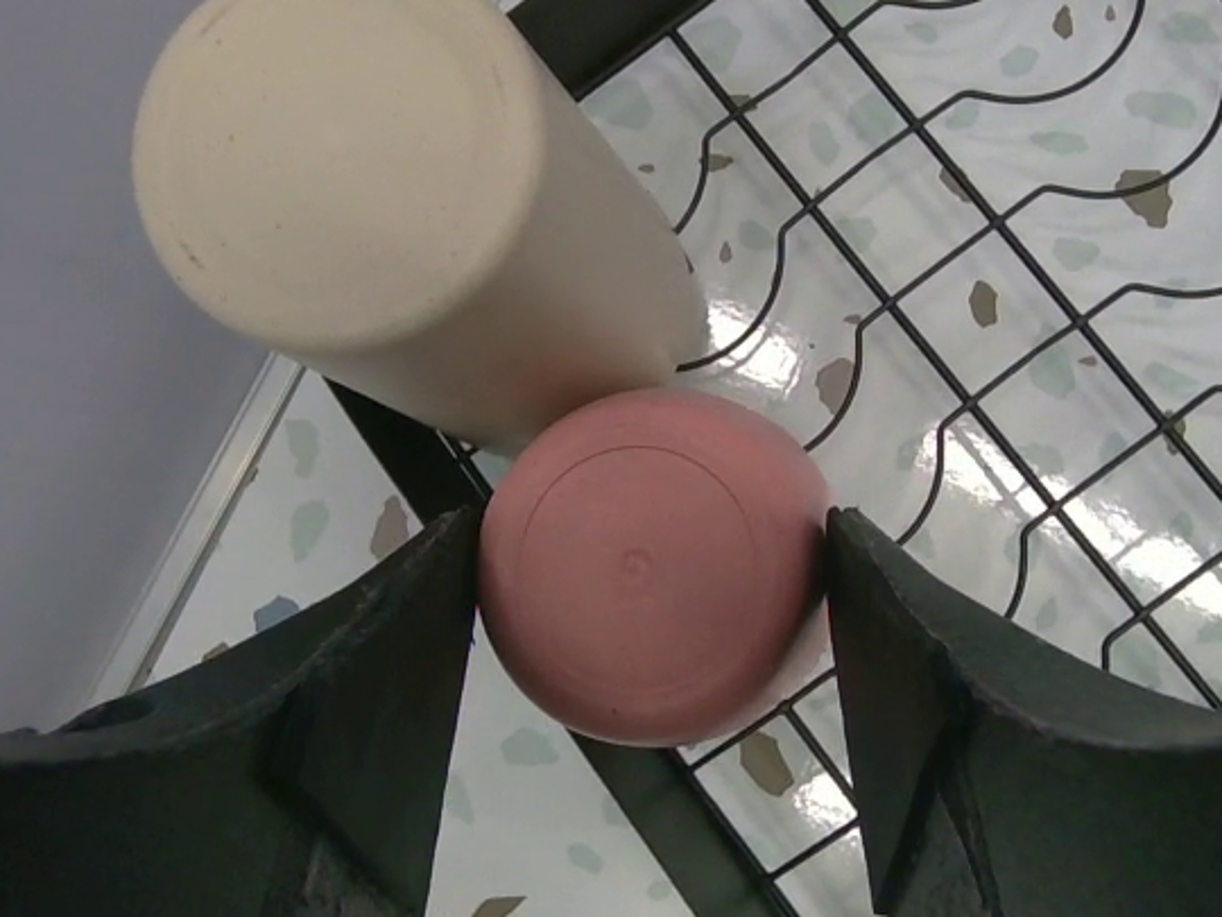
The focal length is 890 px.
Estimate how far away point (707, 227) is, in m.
0.275
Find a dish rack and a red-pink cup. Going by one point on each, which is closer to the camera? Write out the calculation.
Dish rack: at (1017, 130), depth ≈ 26.8 cm
Red-pink cup: at (655, 530), depth ≈ 13.6 cm
Compare the depths: 13.6 < 26.8
Closer: red-pink cup
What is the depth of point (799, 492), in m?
0.142
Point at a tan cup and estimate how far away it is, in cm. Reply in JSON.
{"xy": [372, 186], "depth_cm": 12.1}
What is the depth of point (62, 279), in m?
0.240
